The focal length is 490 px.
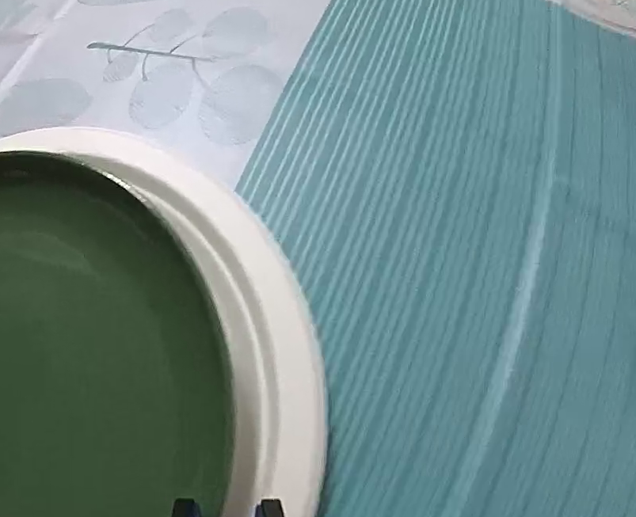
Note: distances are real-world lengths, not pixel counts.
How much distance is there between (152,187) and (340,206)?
68 mm

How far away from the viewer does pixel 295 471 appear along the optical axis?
0.429 feet

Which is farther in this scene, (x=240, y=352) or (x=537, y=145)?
(x=537, y=145)

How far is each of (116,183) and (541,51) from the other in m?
0.217

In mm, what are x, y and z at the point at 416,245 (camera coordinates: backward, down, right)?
(-178, -6, 36)

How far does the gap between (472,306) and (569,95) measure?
132 mm

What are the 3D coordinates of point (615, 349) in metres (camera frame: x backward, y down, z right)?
(-0.170, 0.027, 0.124)

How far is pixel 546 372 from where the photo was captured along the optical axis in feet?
0.541

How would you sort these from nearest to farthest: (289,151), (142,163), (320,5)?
(142,163) → (289,151) → (320,5)

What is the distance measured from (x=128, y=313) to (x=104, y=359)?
1.6 cm

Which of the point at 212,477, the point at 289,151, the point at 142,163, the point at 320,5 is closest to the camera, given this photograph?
the point at 212,477

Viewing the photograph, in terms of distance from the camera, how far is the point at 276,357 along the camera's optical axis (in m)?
0.142

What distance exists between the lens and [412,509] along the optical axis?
0.478 ft

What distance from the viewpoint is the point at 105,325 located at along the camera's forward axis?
5.32 inches

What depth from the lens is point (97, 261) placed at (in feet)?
0.459

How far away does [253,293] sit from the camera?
0.149 m

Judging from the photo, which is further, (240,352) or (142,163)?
(142,163)

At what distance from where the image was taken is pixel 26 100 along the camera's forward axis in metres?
0.196

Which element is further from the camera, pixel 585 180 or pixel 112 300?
pixel 585 180

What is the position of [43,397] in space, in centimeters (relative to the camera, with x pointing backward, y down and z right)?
(-12.8, 4.0, -8.4)

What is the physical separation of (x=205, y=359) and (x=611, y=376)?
0.512ft

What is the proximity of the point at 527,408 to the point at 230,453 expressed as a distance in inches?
4.30

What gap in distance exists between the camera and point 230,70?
0.662 feet
